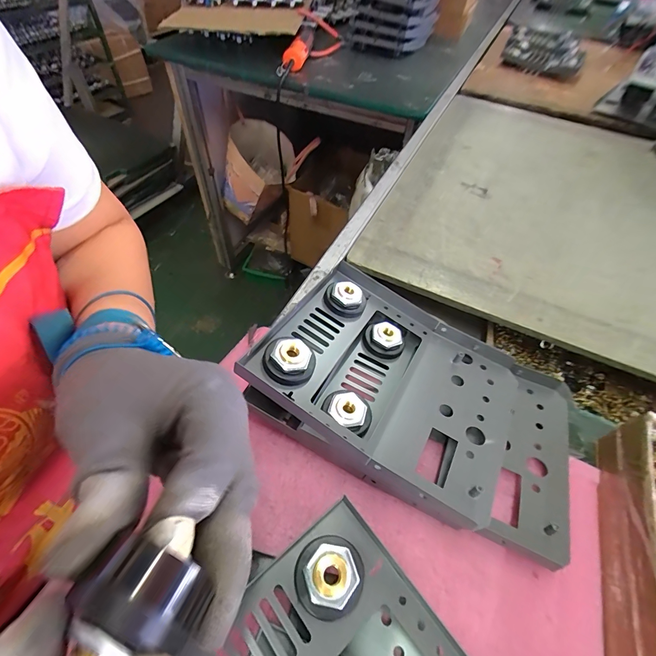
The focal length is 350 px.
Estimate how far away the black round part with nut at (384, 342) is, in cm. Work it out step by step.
Edge pixels: (364, 339), (404, 339)
Physical span ≈ 3.6 cm
Span in pixels = 404 - 364 = 40 px
Distance = focal length × physical span / span in pixels = 350 × 3.6 / 40 = 31.5 cm
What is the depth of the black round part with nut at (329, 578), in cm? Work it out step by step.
Edge pixels: (329, 536), (329, 621)
Physical span ≈ 4.6 cm
Span in pixels = 621 - 536 = 85 px
Distance = focal length × physical span / span in pixels = 350 × 4.6 / 85 = 18.9 cm
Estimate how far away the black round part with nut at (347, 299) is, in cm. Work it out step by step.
Edge pixels: (324, 299), (366, 299)
Physical span ≈ 3.6 cm
Span in pixels = 366 - 324 = 42 px
Distance = focal length × physical span / span in pixels = 350 × 3.6 / 42 = 30.0 cm
